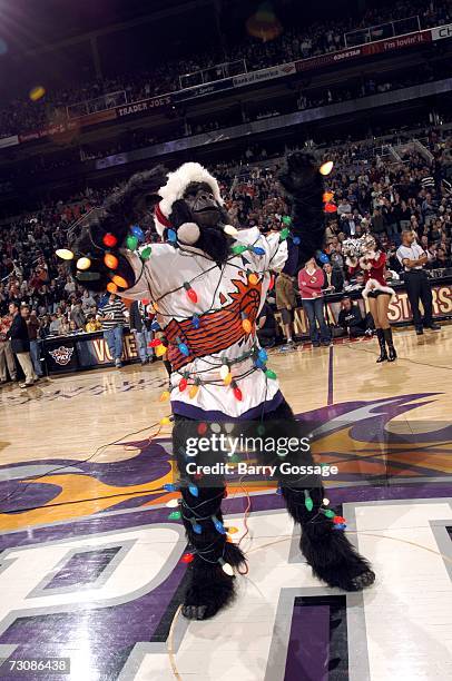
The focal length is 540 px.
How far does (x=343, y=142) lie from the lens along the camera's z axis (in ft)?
66.6

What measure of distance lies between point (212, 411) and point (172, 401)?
19 cm

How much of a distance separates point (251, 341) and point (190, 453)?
0.52 meters

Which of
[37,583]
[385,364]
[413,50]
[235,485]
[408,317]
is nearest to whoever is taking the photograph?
[37,583]

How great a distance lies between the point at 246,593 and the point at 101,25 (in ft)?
87.2

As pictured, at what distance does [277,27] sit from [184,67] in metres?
4.38

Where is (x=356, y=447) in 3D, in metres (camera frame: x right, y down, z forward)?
(0.88, 0.72, 3.61)

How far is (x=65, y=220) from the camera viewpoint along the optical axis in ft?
66.4

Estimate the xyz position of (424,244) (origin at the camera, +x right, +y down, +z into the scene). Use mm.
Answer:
(3989, -1933, 10758)

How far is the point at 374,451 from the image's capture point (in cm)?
348

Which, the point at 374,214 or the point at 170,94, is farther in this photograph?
the point at 170,94

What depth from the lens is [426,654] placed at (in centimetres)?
170

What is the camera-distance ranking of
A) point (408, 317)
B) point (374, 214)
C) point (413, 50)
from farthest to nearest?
point (413, 50) > point (374, 214) > point (408, 317)

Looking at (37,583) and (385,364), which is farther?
(385,364)

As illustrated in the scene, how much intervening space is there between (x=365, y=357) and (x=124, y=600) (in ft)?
17.3

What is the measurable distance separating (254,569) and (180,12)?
2582 cm

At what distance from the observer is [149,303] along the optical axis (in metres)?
2.23

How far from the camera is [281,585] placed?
221 centimetres

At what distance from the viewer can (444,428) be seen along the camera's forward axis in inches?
145

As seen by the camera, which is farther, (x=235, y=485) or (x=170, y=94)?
(x=170, y=94)

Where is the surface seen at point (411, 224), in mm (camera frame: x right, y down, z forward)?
(4275, -2683, 12359)

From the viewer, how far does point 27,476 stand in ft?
13.9

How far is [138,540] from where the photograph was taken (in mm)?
2793
